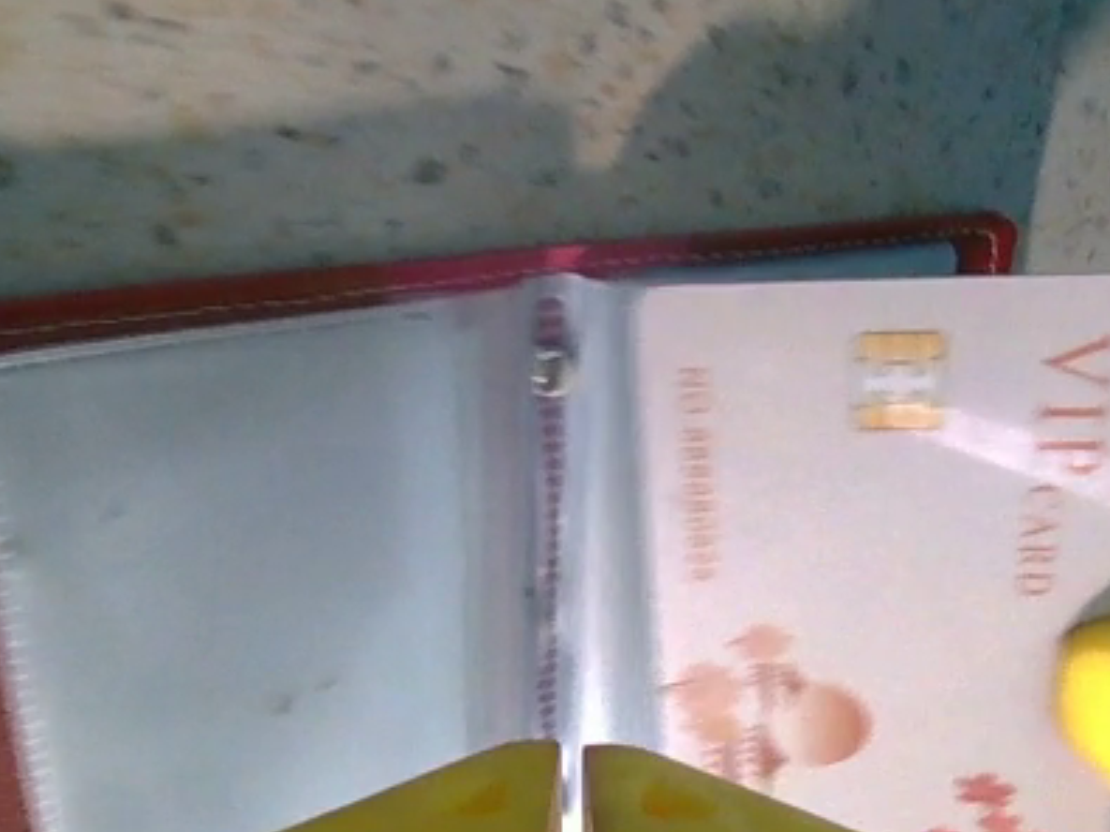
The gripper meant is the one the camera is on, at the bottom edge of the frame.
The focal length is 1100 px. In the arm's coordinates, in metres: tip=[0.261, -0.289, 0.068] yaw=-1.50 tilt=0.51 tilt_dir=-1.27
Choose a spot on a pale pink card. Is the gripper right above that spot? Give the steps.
Pale pink card: at (866, 572)
Spot straight below the gripper: (382, 561)
Gap right in the image ≈ 0.046 m
Gap up in the image ≈ 0.003 m
Image right, in the arm's axes = (cos(yaw), sin(yaw)) = (cos(-1.50), sin(-1.50)) = (0.071, -0.997)
Image up, in the arm's axes = (-sin(yaw), cos(yaw)) = (0.997, 0.071)
Move = gap right * image right + gap up * image up = 0.046 * (0.071, -0.997) + 0.003 * (0.997, 0.071) = (0.006, -0.046) m
New position = tip + move = (0.261, -0.289) + (0.006, -0.046) = (0.267, -0.335) m
Distance to move = sqrt(0.006^2 + (-0.046)^2) = 0.046 m
Lined up (within 0.02 m)? 0.046 >= 0.02, so no
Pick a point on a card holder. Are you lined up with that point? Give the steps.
Card holder: at (217, 543)
Spot straight below the gripper: (382, 561)
Gap right in the image ≈ -0.019 m
Gap up in the image ≈ 0.006 m
Image right, in the arm's axes = (cos(yaw), sin(yaw)) = (cos(-1.50), sin(-1.50)) = (0.071, -0.997)
Image up, in the arm's axes = (-sin(yaw), cos(yaw)) = (0.997, 0.071)
Move = gap right * image right + gap up * image up = -0.019 * (0.071, -0.997) + 0.006 * (0.997, 0.071) = (0.005, 0.019) m
New position = tip + move = (0.261, -0.289) + (0.005, 0.019) = (0.266, -0.270) m
Distance to move = sqrt(0.005^2 + 0.019^2) = 0.01965 m
Lined up (within 0.02 m)? 0.01965 < 0.02, so yes
